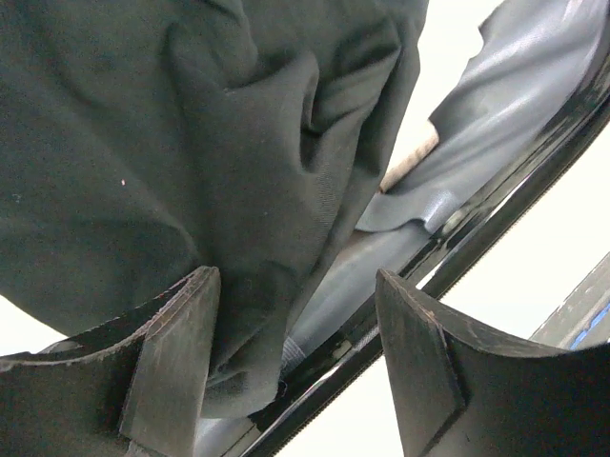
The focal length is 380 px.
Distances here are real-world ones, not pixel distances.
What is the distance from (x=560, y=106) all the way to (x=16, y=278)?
267mm

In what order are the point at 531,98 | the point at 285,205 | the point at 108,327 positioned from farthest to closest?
1. the point at 531,98
2. the point at 285,205
3. the point at 108,327

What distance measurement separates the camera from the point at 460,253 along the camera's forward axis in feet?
0.57

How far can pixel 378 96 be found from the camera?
0.16 m

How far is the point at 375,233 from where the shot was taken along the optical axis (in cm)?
20.8

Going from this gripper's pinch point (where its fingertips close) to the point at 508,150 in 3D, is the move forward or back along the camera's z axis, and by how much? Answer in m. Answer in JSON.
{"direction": "forward", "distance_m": 0.040}

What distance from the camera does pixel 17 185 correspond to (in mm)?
144

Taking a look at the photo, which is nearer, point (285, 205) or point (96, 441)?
point (96, 441)

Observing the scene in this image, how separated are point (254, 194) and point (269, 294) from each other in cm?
4.1

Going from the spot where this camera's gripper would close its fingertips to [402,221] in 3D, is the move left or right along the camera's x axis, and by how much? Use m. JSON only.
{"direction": "right", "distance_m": 0.053}

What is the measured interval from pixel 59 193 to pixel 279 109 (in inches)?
3.72

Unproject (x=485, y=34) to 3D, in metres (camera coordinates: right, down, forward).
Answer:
(0.097, -0.105, 0.199)

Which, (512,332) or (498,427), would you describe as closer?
(498,427)

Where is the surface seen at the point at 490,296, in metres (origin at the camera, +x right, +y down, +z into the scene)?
(0.174, 0.062, 0.351)

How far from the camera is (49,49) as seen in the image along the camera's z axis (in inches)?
4.99

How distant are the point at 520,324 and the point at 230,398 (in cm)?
33.2

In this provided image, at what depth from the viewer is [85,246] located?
16.1 cm

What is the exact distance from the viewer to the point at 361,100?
15.8 cm

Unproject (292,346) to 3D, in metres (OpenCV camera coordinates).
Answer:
(-0.007, 0.060, 0.193)

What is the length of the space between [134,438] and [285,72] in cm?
12.8

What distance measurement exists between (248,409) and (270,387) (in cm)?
1.6

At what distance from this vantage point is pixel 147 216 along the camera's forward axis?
0.509 feet

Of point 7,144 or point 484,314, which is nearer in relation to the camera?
point 7,144

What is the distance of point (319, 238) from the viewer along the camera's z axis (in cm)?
15.9

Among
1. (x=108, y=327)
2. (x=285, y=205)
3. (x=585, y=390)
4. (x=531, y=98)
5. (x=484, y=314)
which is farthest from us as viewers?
(x=484, y=314)

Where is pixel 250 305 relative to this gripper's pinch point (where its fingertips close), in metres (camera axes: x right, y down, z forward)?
(-0.019, 0.012, 0.002)

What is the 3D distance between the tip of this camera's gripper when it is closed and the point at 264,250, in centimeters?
1.7
